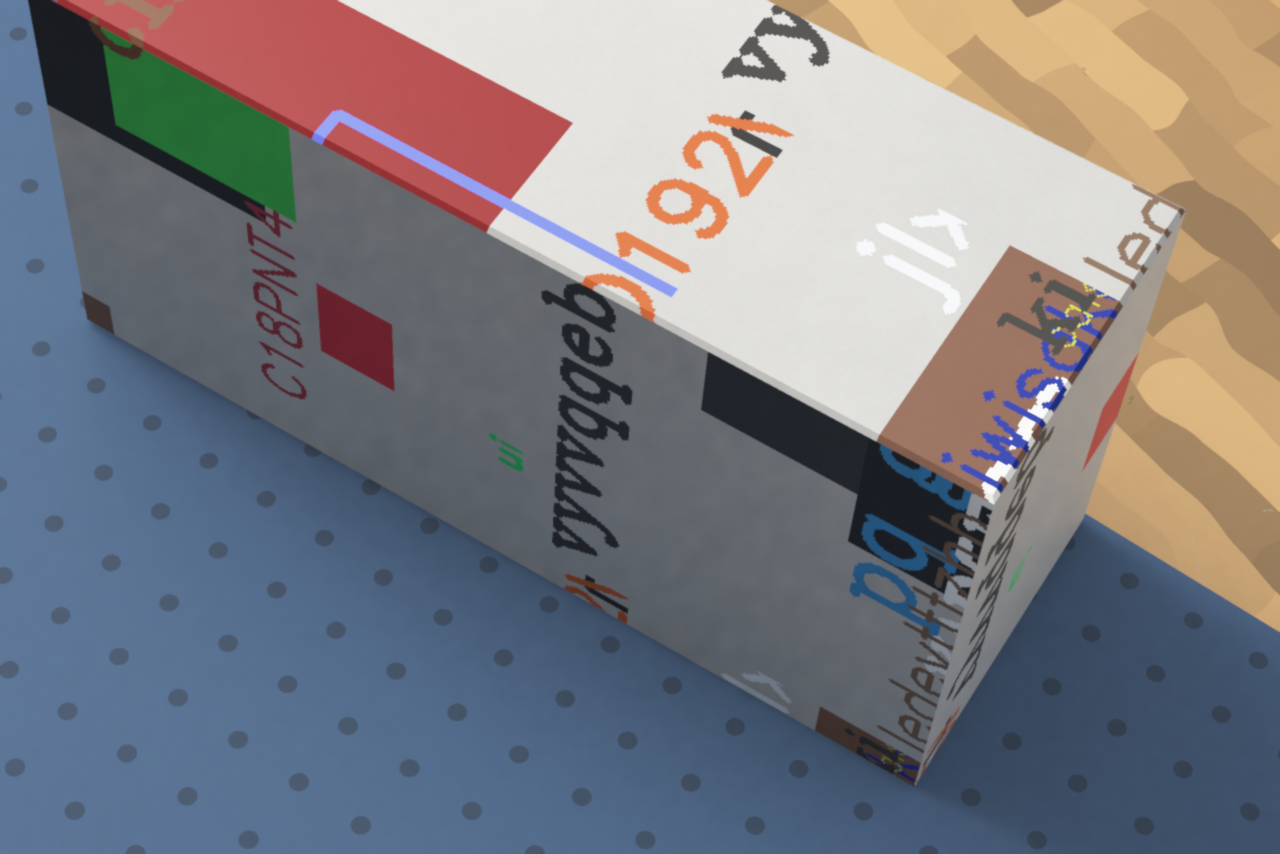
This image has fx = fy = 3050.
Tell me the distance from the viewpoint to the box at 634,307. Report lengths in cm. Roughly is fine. ~44 cm
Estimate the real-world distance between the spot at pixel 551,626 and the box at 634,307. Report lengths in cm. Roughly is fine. ~9 cm
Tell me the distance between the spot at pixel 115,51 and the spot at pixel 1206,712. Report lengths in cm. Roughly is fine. ~21 cm
